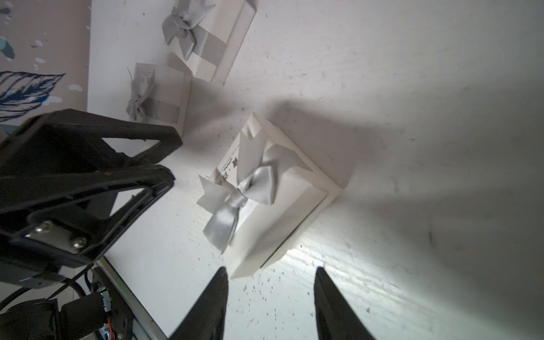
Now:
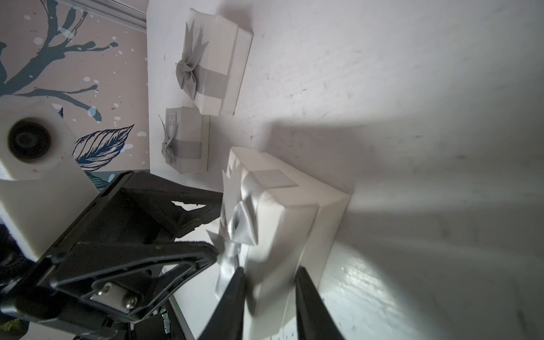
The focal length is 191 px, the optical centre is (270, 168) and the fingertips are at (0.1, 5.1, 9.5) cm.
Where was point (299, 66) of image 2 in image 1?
[301, 53]
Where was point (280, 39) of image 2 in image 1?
[285, 24]
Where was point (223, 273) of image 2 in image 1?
[220, 218]
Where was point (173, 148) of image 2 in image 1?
[146, 108]
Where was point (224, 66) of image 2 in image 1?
[225, 34]
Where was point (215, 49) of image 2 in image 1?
[220, 14]
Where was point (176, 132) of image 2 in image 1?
[153, 91]
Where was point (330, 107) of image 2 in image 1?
[325, 93]
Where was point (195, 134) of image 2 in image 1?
[174, 97]
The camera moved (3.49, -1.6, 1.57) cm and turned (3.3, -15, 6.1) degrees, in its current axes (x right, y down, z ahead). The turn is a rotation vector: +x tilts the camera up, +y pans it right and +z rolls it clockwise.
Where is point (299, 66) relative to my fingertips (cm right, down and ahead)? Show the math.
Same point in image 1: (301, 53)
Lens distortion: small
With the camera's turn undone = (301, 53) rotated by (-3.3, 15, -6.1) degrees = (341, 55)
Disparity in x = 341 - 299 = 42 px
Pixels from centre = 341 - 270 = 71 px
Depth = (focal length * move right - pixels from centre * move ahead) / disparity = (191 * 3.49 - 71 * 1.57) / 42 = (666.59 - 111.47) / 42 = 555.12 / 42 = 13.2 cm
Right of the camera ~ 2.0 cm
Down from the camera ~ -6.5 cm
From the fingertips = (right, down, depth) - fingertips = (2.0, -6.5, 13.2) - (0.1, 5.1, 9.5) = (1.9, -11.6, 3.7) cm
Would the fingertips close on that exact spot? no
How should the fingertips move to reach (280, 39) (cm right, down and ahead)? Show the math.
Same point in image 1: (285, 24)
Lens distortion: small
With the camera's turn undone = (285, 24) rotated by (-3.3, 15, -6.1) degrees = (320, 31)
Disparity in x = 320 - 280 = 40 px
Pixels from centre = 320 - 270 = 50 px
Depth = (focal length * move right - pixels from centre * move ahead) / disparity = (191 * 3.49 - 50 * 1.57) / 40 = (666.59 - 78.5) / 40 = 588.09 / 40 = 14.7 cm
Right of the camera ~ 0.8 cm
Down from the camera ~ -9.2 cm
From the fingertips = (right, down, depth) - fingertips = (0.8, -9.2, 14.7) - (0.1, 5.1, 9.5) = (0.7, -14.3, 5.2) cm
Would the fingertips close on that exact spot? no
